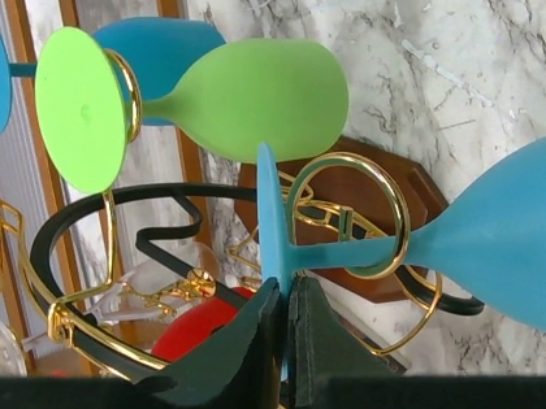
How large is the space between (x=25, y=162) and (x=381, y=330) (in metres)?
0.38

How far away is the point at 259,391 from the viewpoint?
0.293 feet

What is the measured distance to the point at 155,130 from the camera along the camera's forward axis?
0.61 m

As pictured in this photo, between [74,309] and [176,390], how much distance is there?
20.2cm

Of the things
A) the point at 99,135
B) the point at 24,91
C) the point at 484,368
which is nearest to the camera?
the point at 99,135

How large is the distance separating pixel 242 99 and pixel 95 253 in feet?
1.71

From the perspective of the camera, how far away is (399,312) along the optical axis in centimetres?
46.3

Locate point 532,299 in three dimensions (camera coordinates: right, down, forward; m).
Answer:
(0.080, 0.029, 0.150)

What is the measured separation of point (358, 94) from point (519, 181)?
0.31m

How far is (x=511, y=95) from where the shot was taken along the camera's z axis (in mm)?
372

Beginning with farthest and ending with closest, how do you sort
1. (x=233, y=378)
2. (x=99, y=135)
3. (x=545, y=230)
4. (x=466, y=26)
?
(x=466, y=26) → (x=99, y=135) → (x=545, y=230) → (x=233, y=378)

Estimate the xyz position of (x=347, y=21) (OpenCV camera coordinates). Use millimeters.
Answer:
(65, -157, 441)

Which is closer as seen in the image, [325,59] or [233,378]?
[233,378]

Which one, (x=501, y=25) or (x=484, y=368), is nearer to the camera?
(x=501, y=25)

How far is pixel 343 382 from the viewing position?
34 millimetres

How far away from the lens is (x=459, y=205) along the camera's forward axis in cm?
16.4

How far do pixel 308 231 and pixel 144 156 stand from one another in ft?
0.84

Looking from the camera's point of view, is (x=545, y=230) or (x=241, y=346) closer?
(x=241, y=346)

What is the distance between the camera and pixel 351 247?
0.16 m

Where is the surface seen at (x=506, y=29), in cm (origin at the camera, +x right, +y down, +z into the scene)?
(17.2, -12.9, 36.6)

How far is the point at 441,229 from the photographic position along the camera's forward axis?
16.3cm

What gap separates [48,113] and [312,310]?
20.2cm

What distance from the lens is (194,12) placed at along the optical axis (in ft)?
1.78
